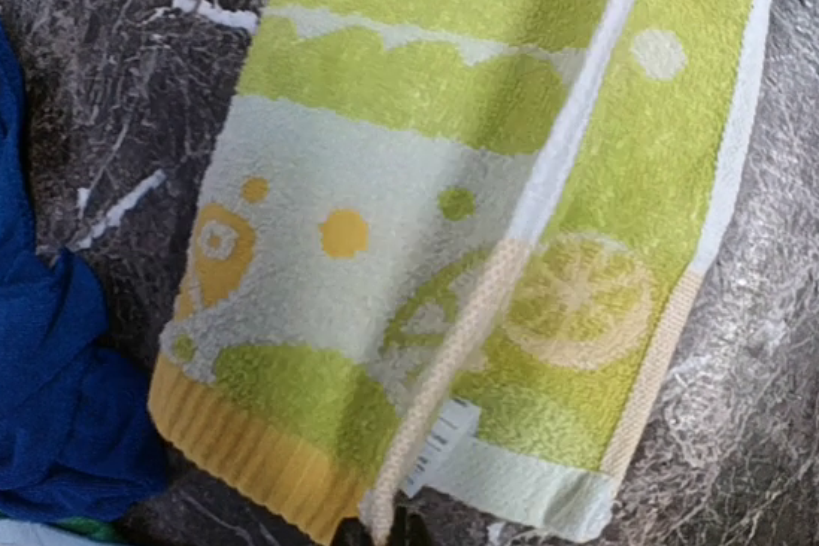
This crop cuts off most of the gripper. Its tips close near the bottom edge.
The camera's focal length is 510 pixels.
The straight-line distance between the gripper tips and the blue towel @ (x=36, y=410) is 13 cm.
In camera coordinates, the yellow ribbed hem @ (x=285, y=475) has a depth of 11 cm.
I need to move sideways to line up with the yellow ribbed hem @ (x=285, y=475), and the move is 2 cm left.
